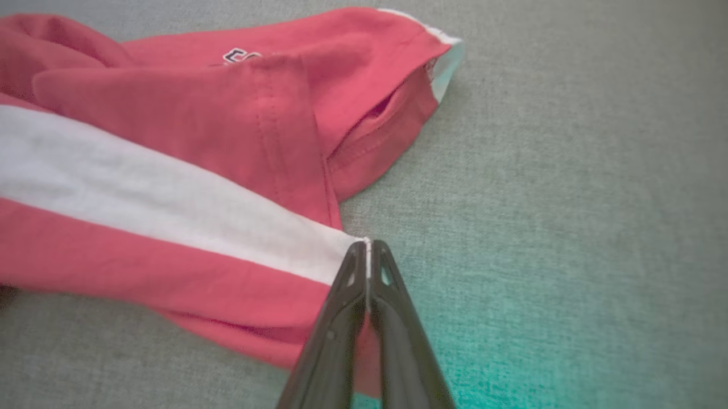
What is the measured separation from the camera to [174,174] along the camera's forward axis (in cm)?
9.1

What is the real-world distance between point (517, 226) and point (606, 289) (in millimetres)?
37

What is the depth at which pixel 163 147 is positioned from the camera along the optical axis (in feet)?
0.31

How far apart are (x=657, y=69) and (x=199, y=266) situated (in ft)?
0.78

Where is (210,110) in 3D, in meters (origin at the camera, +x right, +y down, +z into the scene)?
(-0.050, -0.038, 0.090)

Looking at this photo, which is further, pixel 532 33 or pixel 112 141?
pixel 532 33

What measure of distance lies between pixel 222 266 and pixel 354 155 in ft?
0.20

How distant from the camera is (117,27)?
0.17 meters

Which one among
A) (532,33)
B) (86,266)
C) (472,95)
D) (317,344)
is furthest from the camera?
(532,33)

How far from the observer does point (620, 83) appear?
0.448 feet

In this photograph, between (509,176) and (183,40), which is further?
(183,40)

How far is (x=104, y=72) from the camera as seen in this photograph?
8.8 centimetres

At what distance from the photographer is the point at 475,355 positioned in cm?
9.3

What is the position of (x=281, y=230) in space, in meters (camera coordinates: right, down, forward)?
(-0.028, 0.001, 0.094)

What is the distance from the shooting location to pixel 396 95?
106 mm

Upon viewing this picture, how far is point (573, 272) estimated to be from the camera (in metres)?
0.10

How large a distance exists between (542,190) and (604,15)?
0.15 m

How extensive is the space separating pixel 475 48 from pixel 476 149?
70 millimetres

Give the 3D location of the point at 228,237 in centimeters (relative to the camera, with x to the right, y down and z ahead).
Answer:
(-4.4, 0.3, 9.2)

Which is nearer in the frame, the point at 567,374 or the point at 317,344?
the point at 317,344

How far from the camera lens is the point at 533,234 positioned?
0.348 ft

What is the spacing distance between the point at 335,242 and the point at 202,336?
0.05 meters

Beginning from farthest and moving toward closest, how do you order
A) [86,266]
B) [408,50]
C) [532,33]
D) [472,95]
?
[532,33] > [472,95] > [408,50] > [86,266]
